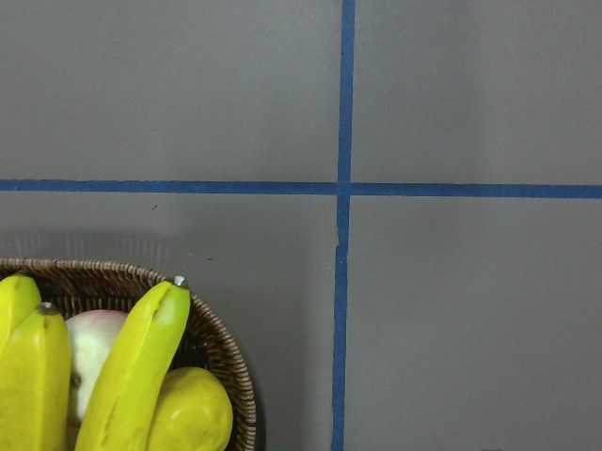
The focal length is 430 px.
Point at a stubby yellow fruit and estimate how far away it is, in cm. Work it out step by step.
Position in the image: (192, 408)
Opposite edges: (155, 409), (231, 409)
Span in the image = 231 − 155 = 76 px
Real span ≈ 5.2 cm
Depth = focal length × real span / span in the image = 430 × 5.2 / 76 = 29.4 cm
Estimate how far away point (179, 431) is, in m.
0.28
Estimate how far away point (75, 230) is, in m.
0.38
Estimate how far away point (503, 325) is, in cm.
33.6
